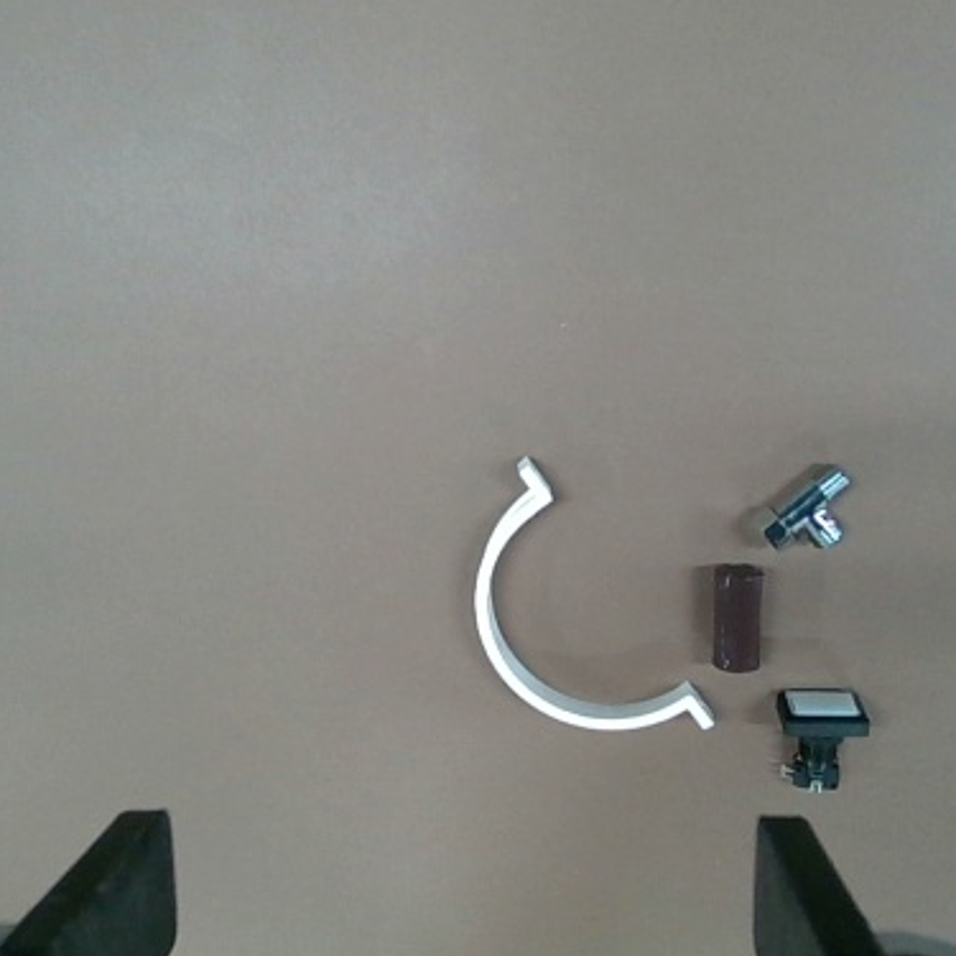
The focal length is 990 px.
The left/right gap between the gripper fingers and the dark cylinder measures 0.134m right.
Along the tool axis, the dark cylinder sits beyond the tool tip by 0.423m.
